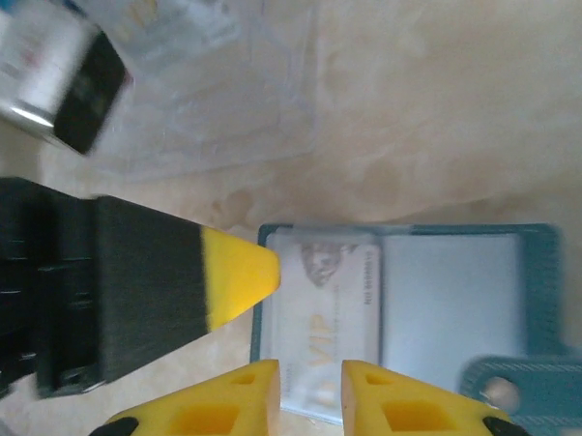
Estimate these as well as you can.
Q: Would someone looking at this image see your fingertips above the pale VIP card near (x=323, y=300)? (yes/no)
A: No.
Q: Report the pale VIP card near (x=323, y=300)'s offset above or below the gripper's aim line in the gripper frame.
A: Down by 0.04 m.
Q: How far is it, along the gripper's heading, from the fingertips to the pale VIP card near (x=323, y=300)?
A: ~0.09 m.
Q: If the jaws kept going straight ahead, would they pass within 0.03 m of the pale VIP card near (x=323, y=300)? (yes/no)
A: No.
